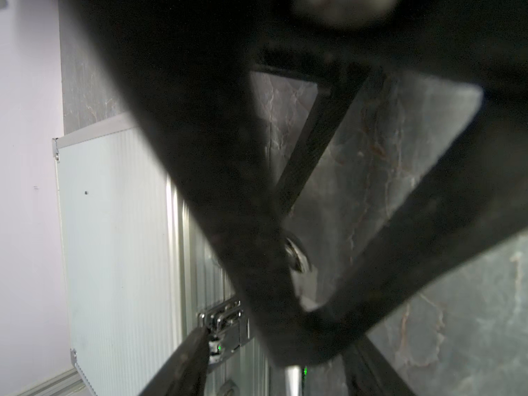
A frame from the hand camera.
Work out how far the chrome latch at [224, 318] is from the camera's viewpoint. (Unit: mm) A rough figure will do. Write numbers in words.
One hundred eight millimetres.
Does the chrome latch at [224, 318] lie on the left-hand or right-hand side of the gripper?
Left.
